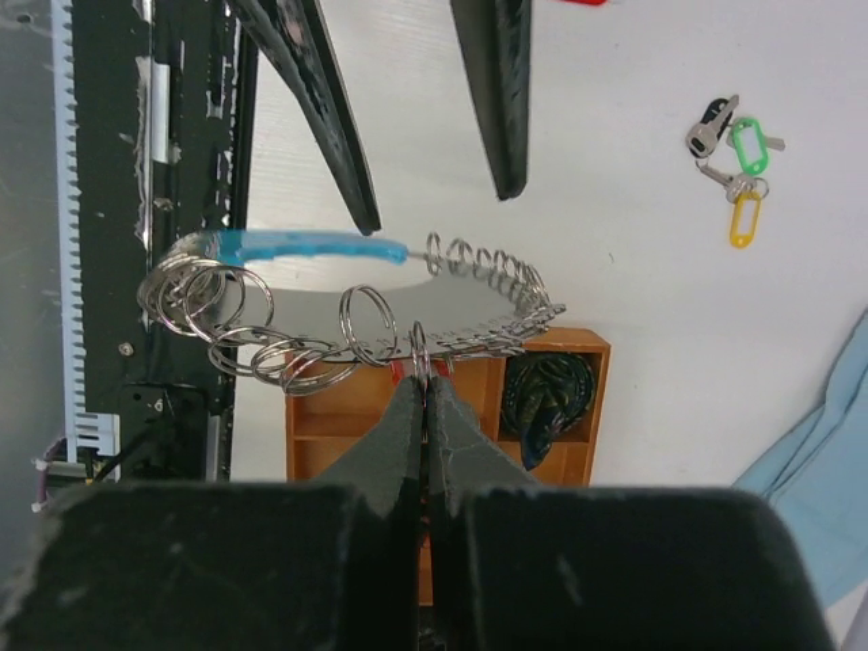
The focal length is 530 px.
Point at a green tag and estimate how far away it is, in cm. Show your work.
Position in the image: (749, 139)
Endpoints: (741, 118), (759, 172)
Span in pixels = sqrt((759 - 741)^2 + (172 - 118)^2) = 57 px
Physical span: about 4.8 cm
Distance from the camera = focal length * physical span / span in pixels = 530 * 4.8 / 57 = 44.6 cm
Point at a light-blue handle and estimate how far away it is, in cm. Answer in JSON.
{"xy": [239, 247], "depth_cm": 42.6}
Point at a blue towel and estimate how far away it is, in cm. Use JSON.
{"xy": [811, 475], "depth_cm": 50.3}
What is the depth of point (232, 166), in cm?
40.9
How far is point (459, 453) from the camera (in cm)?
9.1
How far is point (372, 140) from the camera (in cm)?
41.4
